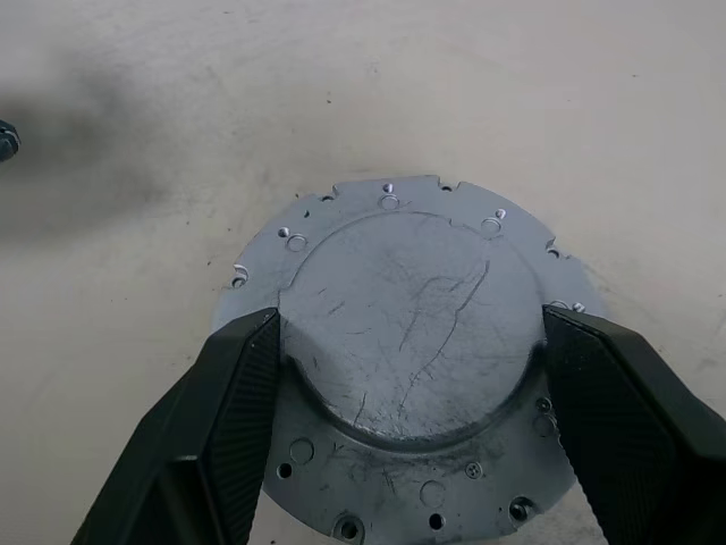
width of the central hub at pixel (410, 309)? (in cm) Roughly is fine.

5 centimeters

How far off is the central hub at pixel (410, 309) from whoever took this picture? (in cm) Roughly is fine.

10 centimeters

